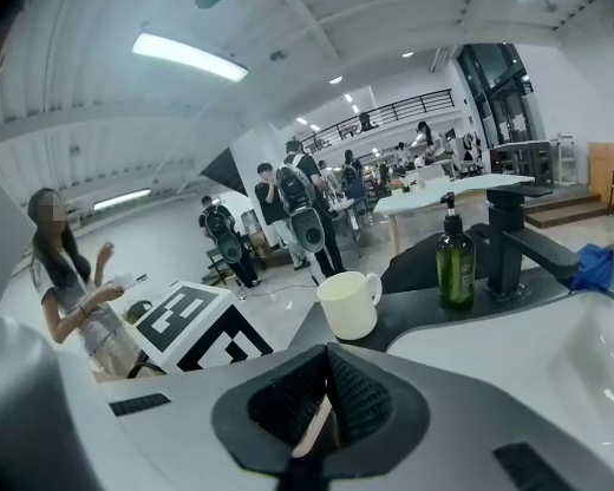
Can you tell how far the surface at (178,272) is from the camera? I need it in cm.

About 455.3 centimeters.

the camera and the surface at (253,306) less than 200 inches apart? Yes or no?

yes

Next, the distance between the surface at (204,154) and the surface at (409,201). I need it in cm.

About 411.8 centimeters, straight-line.

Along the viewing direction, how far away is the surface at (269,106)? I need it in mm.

Approximately 2722 millimeters.

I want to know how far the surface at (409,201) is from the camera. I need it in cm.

Its depth is about 145.4 centimeters.

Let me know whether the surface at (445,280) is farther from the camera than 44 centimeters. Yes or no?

no

